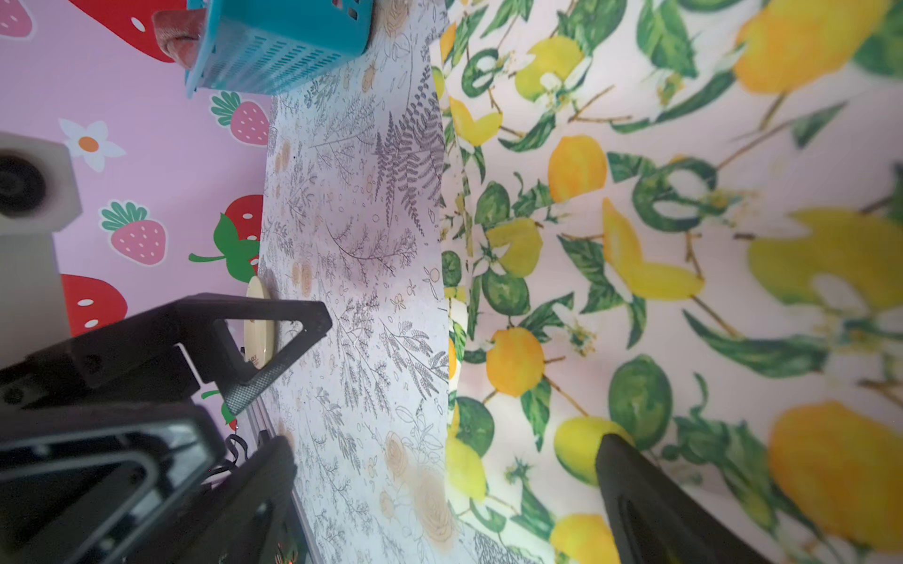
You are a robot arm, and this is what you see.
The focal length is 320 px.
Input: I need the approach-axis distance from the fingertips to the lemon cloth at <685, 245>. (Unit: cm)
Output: 1.5cm
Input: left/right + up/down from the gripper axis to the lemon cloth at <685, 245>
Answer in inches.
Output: 2.5in right, 2.2in up
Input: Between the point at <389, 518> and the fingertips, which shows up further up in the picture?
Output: the fingertips
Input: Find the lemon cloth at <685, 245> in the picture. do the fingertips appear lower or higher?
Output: lower
